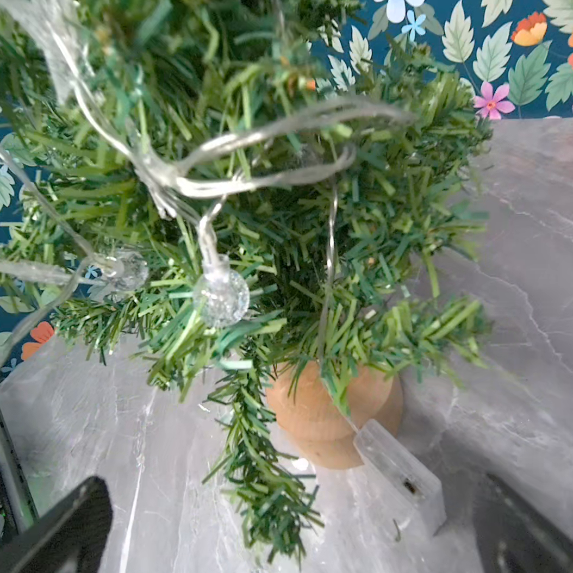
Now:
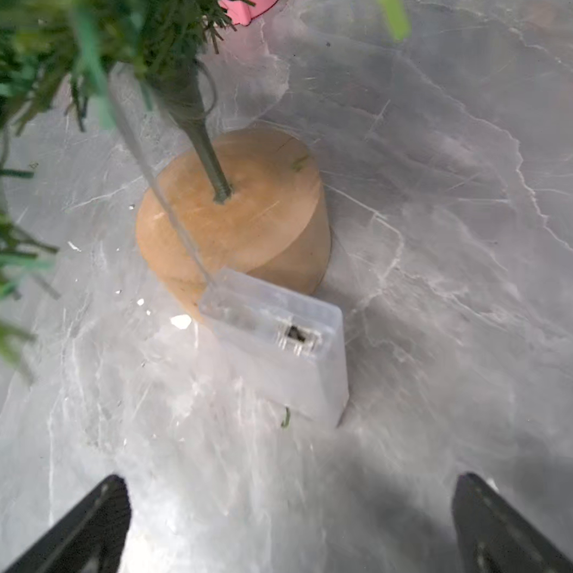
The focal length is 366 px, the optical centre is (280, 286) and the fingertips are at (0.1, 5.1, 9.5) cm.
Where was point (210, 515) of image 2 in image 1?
out of view
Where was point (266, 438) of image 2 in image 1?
[387, 555]
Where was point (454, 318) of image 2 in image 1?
[508, 444]
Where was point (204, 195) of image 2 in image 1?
[311, 372]
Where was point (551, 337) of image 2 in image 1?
out of view
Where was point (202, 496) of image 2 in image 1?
out of view
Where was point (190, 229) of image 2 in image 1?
[307, 399]
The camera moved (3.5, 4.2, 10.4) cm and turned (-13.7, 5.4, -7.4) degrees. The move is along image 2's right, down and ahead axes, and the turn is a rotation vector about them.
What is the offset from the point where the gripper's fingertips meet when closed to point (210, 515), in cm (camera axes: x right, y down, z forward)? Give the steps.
In image 1: out of view, so can't triangulate
Estimated depth ~ 16.6 cm
Right of the camera ~ -3.2 cm
Down from the camera ~ 9.7 cm
From the fingertips = (right, down, depth) - fingertips = (-3.2, 9.7, 16.6) - (0.1, 5.1, 9.5) = (-3.3, 4.6, 7.1) cm
Would the fingertips close on that exact spot? no
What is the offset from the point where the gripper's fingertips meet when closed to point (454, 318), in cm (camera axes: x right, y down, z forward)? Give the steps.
In image 1: (508, 444)
Lens distortion: small, but non-square pixels can throw off triangulation
Estimated depth ~ 18.9 cm
Right of the camera ~ 9.0 cm
Down from the camera ~ 1.5 cm
From the fingertips = (right, down, depth) - fingertips = (9.0, 1.5, 18.9) - (0.1, 5.1, 9.5) = (8.9, -3.6, 9.4) cm
Would the fingertips close on that exact spot? no
